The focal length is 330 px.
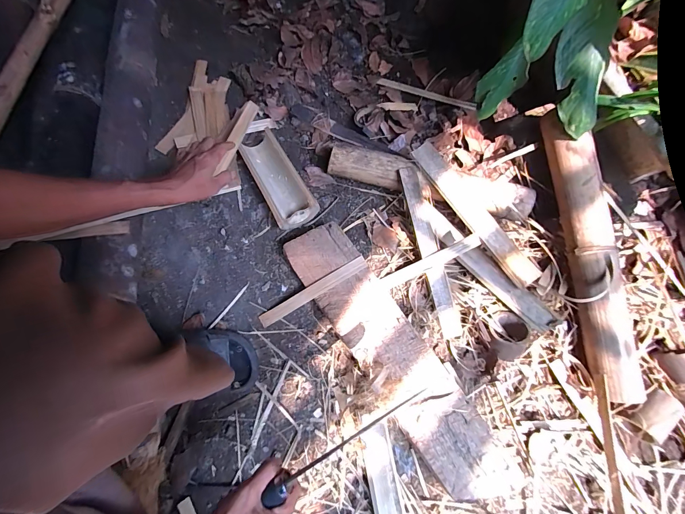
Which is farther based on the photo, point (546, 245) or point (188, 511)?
point (546, 245)

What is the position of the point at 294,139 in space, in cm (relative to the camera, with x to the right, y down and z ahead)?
(-11.4, -27.7, 77.6)

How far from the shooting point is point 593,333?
1.985ft

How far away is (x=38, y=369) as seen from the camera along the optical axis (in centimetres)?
13.5

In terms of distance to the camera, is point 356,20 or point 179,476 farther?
point 356,20

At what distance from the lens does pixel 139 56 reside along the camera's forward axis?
700 millimetres

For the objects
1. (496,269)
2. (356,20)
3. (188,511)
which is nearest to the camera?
(188,511)

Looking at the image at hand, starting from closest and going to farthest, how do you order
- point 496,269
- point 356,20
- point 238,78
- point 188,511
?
point 188,511 → point 496,269 → point 238,78 → point 356,20

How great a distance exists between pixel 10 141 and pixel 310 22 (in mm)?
743

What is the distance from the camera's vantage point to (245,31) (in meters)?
0.924

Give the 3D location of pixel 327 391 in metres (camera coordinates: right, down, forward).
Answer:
(-0.027, 0.246, 0.598)

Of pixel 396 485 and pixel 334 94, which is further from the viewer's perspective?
pixel 334 94

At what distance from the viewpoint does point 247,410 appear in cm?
59.4

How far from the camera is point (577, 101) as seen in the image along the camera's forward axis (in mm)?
587

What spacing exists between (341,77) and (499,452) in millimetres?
898

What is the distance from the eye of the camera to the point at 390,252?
67.9 centimetres

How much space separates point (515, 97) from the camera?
32.45 inches

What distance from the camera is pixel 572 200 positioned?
0.630 meters

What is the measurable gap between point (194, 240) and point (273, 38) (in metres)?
0.600

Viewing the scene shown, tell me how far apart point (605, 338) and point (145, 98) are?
3.347 feet

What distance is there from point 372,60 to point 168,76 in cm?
50.9

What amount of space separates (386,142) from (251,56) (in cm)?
43.7

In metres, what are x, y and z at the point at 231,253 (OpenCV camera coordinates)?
(-0.226, -0.006, 0.669)
